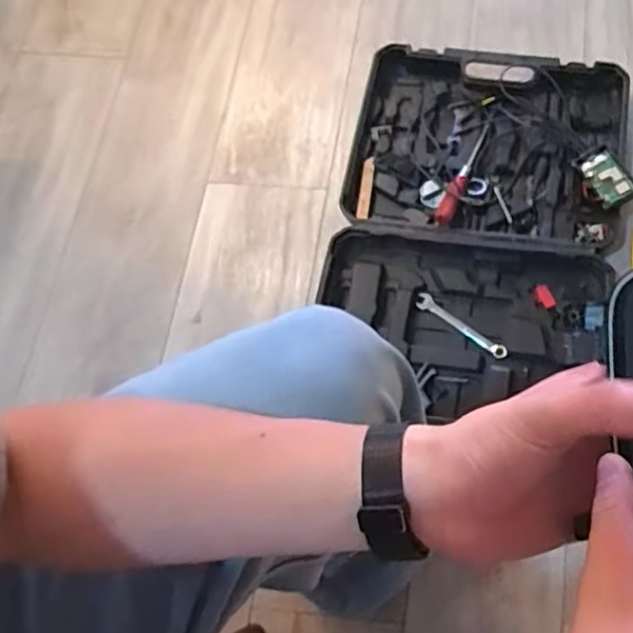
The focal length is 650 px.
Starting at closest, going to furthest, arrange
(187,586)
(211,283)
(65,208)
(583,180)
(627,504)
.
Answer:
(627,504) → (187,586) → (583,180) → (211,283) → (65,208)

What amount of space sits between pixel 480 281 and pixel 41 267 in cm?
69.5

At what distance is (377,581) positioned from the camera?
0.763 metres

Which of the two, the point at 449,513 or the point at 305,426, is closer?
the point at 449,513

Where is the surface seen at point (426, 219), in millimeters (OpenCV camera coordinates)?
(169, -143, 945)

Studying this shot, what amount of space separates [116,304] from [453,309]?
519 millimetres

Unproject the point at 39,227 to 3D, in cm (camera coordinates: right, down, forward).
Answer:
(-42.6, -14.5, 118.4)

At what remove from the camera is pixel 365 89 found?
1.079 metres

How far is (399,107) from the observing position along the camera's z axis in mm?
1031

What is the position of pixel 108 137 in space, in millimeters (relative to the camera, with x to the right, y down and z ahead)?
(-325, -298, 1189)

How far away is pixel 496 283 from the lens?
0.898 metres

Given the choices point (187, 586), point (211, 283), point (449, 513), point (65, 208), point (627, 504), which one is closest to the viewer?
point (627, 504)

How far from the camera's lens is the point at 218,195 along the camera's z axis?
42.90 inches

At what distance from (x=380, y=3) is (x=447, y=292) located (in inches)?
21.74

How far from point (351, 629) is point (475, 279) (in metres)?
0.495

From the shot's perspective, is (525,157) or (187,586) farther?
(525,157)

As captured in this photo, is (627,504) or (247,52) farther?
(247,52)

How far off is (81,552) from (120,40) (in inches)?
40.59

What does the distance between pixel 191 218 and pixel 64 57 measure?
1.293ft

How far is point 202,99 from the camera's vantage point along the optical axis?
118.0 cm

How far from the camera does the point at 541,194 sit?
0.928m

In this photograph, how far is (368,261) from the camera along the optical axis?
96.3 centimetres

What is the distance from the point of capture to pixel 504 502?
27.2 cm
